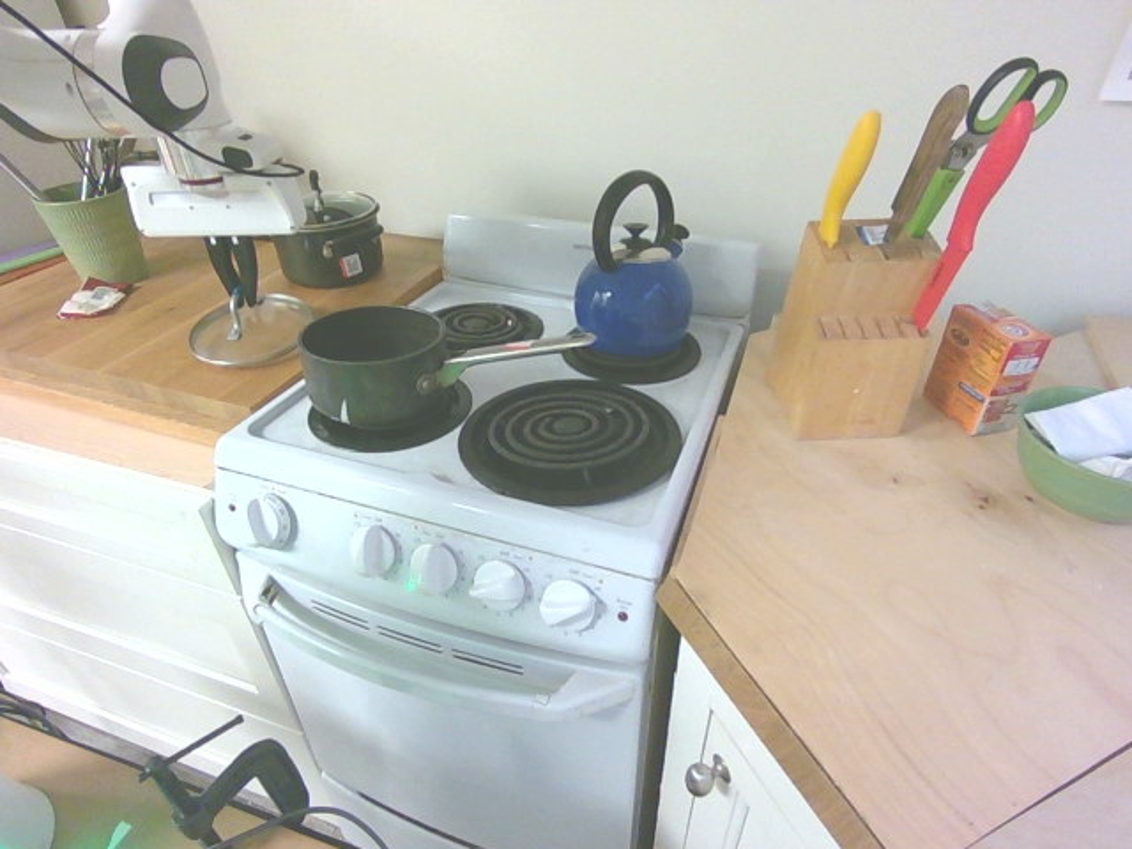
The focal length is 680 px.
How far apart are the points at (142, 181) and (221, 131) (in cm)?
12.1
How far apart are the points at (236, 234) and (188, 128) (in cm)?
12.5
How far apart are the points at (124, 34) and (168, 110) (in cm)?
6.7
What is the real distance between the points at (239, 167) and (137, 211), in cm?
15.8
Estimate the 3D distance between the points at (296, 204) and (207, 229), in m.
0.11
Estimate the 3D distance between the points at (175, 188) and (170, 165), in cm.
4.5
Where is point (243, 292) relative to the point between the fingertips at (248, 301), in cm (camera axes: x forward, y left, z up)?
-1.9, -0.2, 0.8
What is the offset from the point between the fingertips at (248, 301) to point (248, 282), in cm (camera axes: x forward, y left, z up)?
-2.8, -1.3, 1.9
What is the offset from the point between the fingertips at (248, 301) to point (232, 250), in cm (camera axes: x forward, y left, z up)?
-5.0, -0.4, 5.4
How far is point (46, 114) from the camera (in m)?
0.64
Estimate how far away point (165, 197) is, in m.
0.80
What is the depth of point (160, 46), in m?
0.64
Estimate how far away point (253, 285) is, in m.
0.87
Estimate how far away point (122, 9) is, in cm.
64.8
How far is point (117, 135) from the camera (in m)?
0.67
